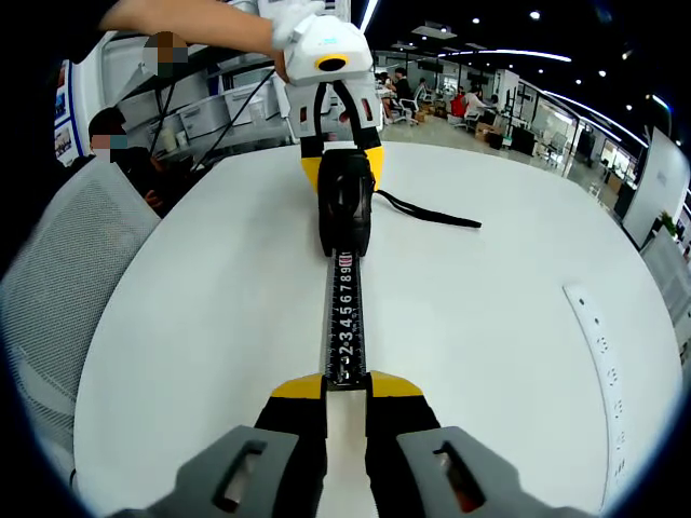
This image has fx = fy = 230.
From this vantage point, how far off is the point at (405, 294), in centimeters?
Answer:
18.2
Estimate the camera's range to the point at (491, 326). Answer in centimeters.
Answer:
15.6
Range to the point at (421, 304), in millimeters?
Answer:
175
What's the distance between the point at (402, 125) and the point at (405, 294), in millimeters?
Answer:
4385
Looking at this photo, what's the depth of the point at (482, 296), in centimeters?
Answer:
17.7
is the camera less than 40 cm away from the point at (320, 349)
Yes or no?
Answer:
Yes.
